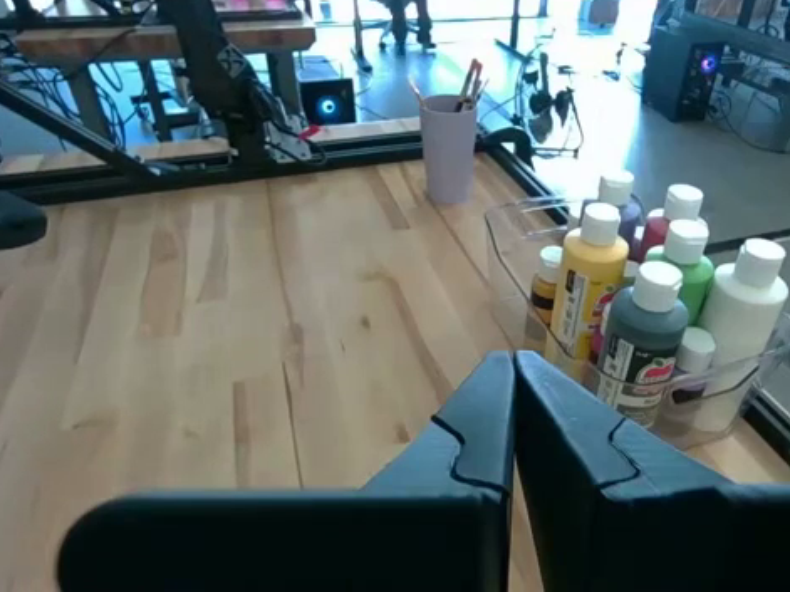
Question: What distance separates the pink bottle @ <683, 200> from the camera? In cm, please. Tell me briefly.
Answer: The pink bottle @ <683, 200> appears at a camera distance of 41.9 centimeters.

Question: the purple cup, width
In cm, please. Tell me briefly.
Answer: The real-world width of the purple cup is close to 6.6 centimeters.

Question: Work out how long the purple cup is. In cm, please. Tell me briefly.
Answer: The overall length of the purple cup works out to 14.1 centimeters.

